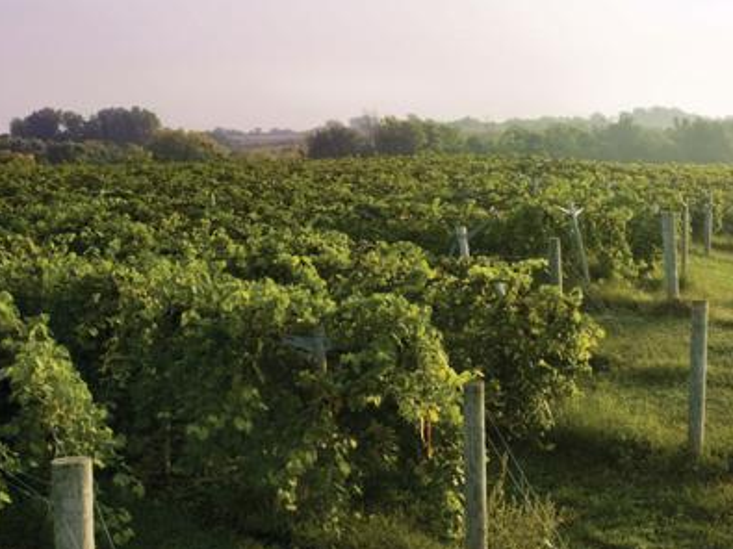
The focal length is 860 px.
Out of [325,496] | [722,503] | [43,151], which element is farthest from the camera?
[43,151]

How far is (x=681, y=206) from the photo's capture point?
2276cm

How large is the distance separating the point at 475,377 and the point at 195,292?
2.56 meters

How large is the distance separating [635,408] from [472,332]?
116 inches

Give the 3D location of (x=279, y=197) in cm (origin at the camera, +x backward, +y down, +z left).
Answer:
(-2451, -214, 238)

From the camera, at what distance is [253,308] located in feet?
23.1

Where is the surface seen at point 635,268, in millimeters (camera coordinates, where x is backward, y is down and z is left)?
(-17355, -138, -5551)

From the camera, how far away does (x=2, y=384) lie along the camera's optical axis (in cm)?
662

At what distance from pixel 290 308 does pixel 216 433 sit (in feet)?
3.72

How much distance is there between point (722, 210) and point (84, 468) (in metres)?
28.7

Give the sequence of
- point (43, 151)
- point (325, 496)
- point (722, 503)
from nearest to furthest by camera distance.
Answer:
point (325, 496), point (722, 503), point (43, 151)

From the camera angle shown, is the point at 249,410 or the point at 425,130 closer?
the point at 249,410

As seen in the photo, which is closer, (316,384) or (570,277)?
(316,384)

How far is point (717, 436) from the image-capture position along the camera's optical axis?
9129mm

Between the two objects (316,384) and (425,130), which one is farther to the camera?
(425,130)

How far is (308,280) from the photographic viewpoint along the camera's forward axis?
862 cm

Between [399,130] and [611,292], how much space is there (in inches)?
2451

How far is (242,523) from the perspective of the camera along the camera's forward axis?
7.59 metres

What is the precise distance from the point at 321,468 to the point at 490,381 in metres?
2.50

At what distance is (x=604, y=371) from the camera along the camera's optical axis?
12.1m

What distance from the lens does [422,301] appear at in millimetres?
8897

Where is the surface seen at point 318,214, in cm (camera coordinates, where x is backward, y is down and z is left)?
(-1925, -132, 103)

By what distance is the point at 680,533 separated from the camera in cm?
745
